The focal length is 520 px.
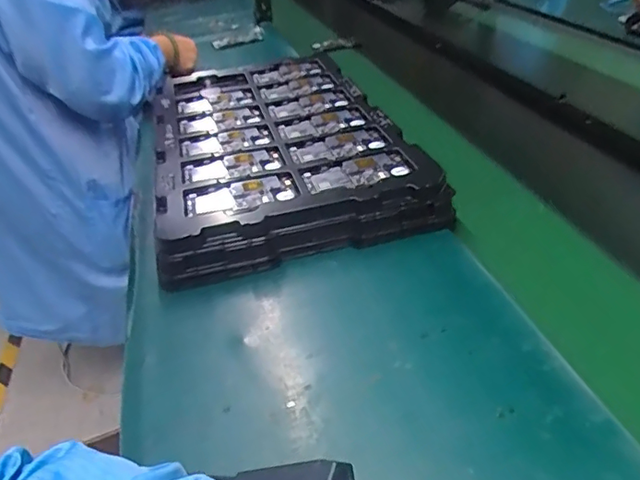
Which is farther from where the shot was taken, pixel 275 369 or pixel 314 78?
pixel 314 78

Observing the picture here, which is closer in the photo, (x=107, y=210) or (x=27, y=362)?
(x=107, y=210)

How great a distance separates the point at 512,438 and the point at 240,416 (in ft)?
0.67

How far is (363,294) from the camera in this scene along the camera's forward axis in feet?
1.66

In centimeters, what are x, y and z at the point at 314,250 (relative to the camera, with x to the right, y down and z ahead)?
(-0.5, 1.1, 56.7)

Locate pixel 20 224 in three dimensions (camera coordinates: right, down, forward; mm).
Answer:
(-592, -30, 1036)

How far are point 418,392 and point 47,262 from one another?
91.1 centimetres

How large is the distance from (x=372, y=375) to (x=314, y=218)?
199 millimetres

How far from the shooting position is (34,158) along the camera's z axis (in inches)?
37.60

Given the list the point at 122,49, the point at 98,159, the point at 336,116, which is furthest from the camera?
the point at 98,159

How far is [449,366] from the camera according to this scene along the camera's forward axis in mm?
428

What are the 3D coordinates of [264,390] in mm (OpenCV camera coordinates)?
(-46, 124, 431)

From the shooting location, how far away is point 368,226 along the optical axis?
0.58 metres

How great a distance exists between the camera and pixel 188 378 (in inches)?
17.58

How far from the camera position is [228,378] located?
0.44m

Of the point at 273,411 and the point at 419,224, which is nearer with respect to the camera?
the point at 273,411

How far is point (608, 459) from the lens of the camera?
35.0 cm

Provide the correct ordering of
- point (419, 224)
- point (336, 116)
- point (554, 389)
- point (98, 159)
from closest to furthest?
point (554, 389)
point (419, 224)
point (336, 116)
point (98, 159)

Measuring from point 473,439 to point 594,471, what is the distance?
0.254 ft

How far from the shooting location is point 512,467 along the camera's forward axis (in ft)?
1.18

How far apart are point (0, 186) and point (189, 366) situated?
0.78m

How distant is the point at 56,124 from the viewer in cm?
98.3

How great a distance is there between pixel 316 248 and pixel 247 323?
119mm
